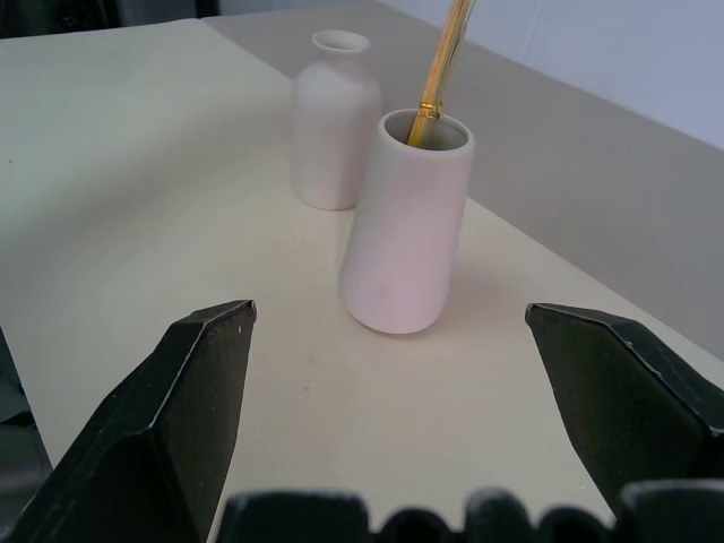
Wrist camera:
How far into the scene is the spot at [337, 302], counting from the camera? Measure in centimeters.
Approximately 34.5 cm.
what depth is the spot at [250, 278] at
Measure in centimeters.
That's 35.2 cm.
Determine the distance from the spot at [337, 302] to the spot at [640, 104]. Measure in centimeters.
Close to 56.8 cm.
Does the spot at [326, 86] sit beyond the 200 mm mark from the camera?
Yes.
